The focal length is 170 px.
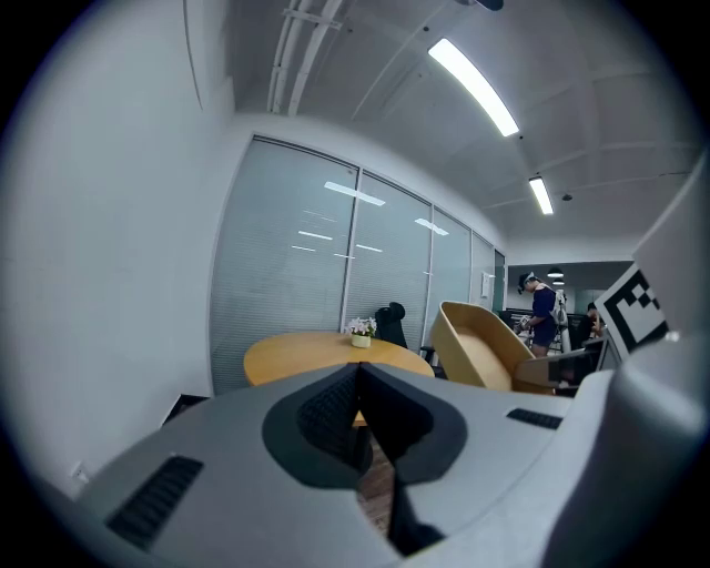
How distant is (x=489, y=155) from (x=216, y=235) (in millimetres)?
3606

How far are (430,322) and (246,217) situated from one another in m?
2.163

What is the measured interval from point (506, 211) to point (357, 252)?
4.311 m

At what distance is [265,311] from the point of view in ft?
3.772

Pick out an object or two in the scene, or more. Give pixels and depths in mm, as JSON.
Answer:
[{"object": "container", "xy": [476, 346], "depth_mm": 203}]

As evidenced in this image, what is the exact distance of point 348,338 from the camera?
119.8cm

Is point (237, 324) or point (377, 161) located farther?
point (377, 161)

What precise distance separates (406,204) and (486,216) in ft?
7.478

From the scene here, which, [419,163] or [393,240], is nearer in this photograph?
[393,240]

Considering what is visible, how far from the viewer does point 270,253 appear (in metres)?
1.152

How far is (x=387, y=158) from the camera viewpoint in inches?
62.77

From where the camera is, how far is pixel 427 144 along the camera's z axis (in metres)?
1.860

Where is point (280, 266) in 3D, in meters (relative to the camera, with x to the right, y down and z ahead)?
(-0.577, -0.135, 1.191)

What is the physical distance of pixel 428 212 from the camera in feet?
6.216

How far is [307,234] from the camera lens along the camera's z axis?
50.17 inches

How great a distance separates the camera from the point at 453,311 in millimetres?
220

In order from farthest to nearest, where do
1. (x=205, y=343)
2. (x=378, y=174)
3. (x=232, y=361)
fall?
(x=378, y=174)
(x=232, y=361)
(x=205, y=343)

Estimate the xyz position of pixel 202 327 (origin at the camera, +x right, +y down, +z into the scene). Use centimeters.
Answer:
(-110.0, 30.8, 92.4)
